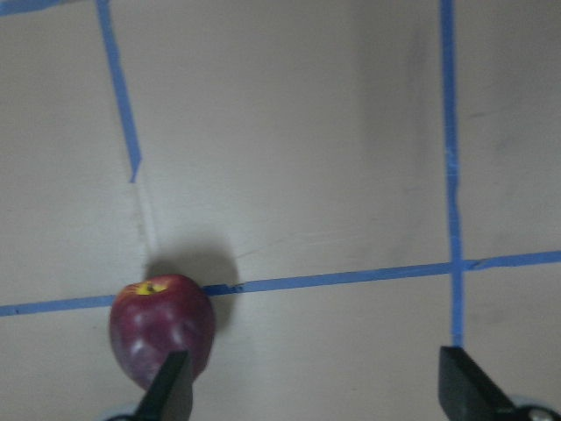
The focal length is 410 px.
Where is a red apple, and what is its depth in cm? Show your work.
Location: (162, 315)
Edge pixels: (110, 342), (214, 319)
Size in the image = sqrt((214 - 110)**2 + (342 - 319)**2) = 107 px
True size ~ 7.7 cm
Distance from the camera = focal length * true size / size in the image = 410 * 7.7 / 107 = 29.5 cm
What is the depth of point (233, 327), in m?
0.35
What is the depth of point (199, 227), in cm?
33.1
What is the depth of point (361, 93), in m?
0.30
